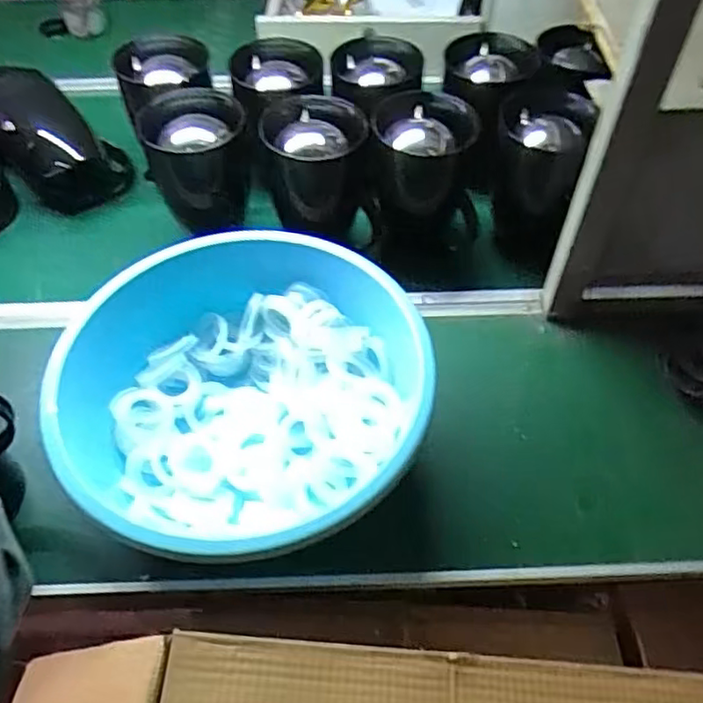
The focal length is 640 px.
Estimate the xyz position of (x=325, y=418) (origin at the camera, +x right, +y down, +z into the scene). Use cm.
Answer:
(-2.7, 7.1, 68.5)

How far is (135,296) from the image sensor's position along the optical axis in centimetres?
76.1

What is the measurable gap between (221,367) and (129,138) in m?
0.466

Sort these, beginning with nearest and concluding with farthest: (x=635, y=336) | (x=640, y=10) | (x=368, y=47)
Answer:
(x=640, y=10)
(x=635, y=336)
(x=368, y=47)

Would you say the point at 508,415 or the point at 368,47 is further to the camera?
the point at 368,47

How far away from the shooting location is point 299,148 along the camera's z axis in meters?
0.810

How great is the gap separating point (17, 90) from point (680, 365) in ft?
3.228

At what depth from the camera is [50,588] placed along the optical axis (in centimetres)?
63.4

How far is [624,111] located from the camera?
614mm

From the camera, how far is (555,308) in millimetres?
835

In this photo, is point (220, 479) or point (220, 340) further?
point (220, 340)

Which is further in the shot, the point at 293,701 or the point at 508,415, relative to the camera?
the point at 508,415

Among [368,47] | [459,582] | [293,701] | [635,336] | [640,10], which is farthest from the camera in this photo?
[368,47]

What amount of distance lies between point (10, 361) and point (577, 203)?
71.6cm

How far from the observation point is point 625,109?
613mm

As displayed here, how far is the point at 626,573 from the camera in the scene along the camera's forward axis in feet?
2.108

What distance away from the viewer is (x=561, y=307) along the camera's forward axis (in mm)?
835

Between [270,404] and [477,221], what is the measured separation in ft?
1.306

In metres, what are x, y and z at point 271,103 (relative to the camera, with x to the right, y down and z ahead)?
(-0.108, -0.334, 0.867)

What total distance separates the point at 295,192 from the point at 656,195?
1.477 feet

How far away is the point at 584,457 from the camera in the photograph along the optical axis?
2.343 ft

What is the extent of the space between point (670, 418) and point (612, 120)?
0.342 meters

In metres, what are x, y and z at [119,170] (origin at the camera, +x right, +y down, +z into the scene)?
(-0.362, -0.283, 1.007)
